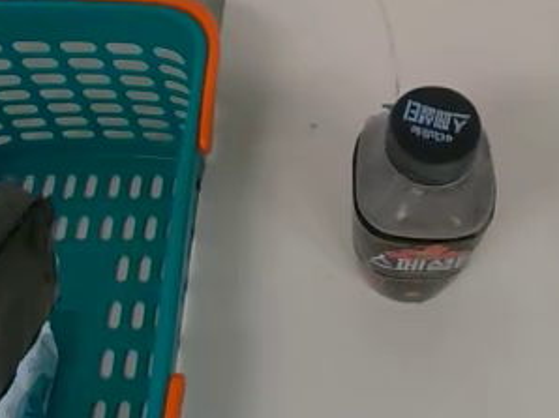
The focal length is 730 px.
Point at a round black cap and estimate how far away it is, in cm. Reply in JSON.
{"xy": [432, 139], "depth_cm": 30.0}
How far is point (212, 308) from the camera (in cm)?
43.3
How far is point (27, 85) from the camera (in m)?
0.56
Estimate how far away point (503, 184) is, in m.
0.47
